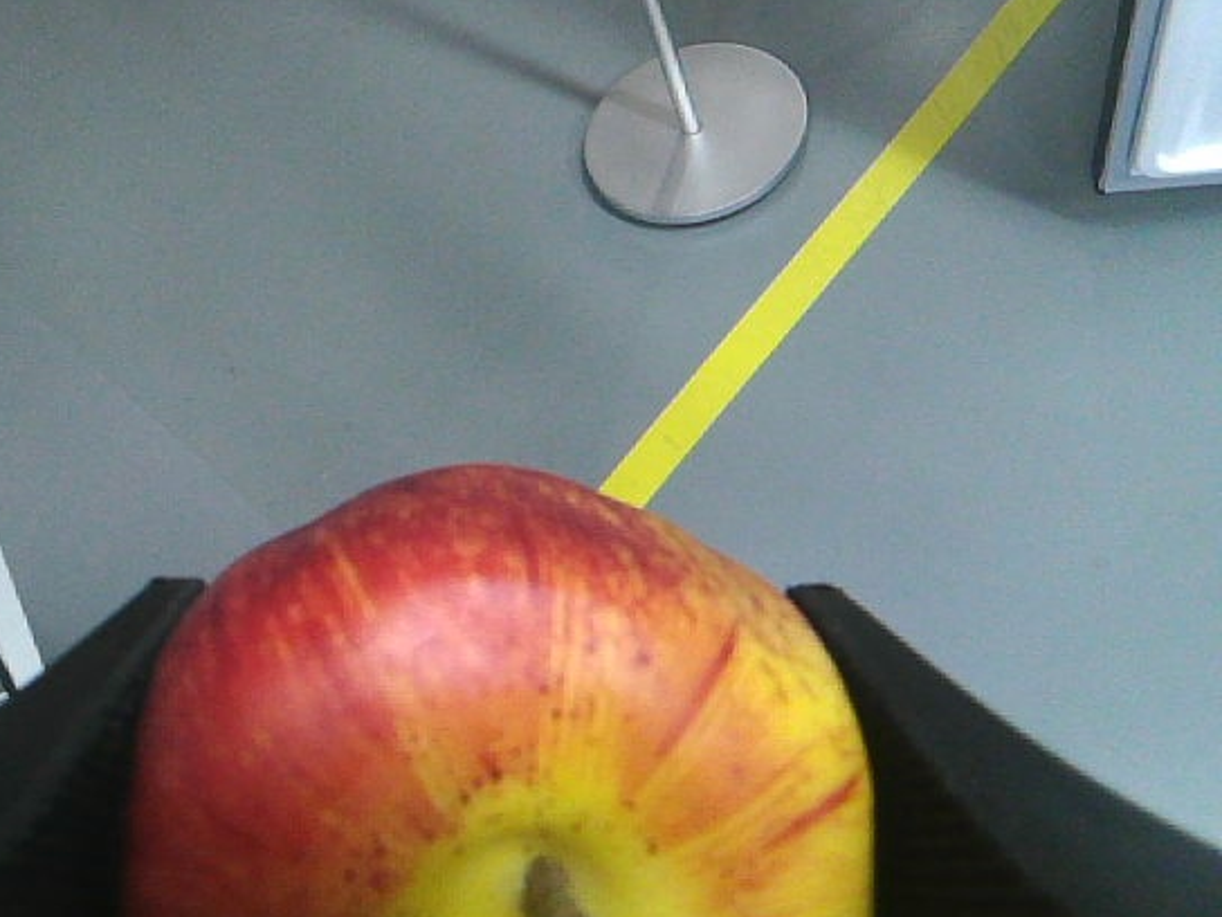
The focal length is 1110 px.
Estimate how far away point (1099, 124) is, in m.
1.126
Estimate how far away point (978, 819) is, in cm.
7.6
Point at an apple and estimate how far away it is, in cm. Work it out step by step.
Location: (481, 718)
Edges: (144, 712), (852, 712)
Span in pixels = 852 - 144 = 708 px
Real span ≈ 6.2 cm
Depth = focal length × real span / span in pixels = 1110 × 6.2 / 708 = 9.7 cm
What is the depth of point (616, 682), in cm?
9.2
